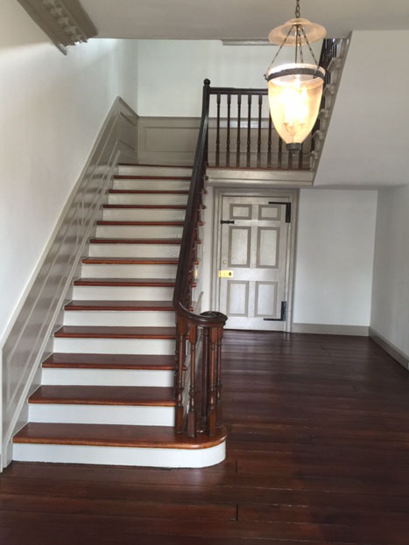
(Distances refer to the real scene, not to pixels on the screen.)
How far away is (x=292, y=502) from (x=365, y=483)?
0.51 m

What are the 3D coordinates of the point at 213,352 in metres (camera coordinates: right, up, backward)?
(0.06, -0.51, -2.78)

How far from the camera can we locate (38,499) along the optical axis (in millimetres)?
2388

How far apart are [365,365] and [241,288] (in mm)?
2096

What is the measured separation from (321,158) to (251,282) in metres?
2.20

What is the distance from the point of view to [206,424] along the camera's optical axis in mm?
2890

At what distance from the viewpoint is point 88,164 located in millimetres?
4228

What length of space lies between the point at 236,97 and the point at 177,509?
6.26 m

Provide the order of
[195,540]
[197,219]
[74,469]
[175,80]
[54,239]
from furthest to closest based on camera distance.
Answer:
[175,80]
[197,219]
[54,239]
[74,469]
[195,540]

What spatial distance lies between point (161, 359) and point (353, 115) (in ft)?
9.15

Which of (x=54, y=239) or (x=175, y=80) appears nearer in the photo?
(x=54, y=239)

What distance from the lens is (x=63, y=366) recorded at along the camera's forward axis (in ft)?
10.5

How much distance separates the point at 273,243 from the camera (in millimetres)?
6310

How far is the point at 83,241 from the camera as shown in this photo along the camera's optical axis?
423 cm

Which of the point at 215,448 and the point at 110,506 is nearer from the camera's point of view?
the point at 110,506

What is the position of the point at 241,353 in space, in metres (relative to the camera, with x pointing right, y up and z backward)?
(0.44, -0.97, -5.21)

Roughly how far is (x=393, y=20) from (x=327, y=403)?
2985 millimetres

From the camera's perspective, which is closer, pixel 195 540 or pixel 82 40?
pixel 195 540

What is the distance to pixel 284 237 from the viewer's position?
6299 millimetres

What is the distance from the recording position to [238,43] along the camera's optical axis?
684 cm

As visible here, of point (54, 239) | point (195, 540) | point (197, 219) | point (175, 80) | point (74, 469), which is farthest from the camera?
point (175, 80)

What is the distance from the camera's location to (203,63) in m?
6.94

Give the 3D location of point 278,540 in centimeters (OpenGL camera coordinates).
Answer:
(36, -129, -211)
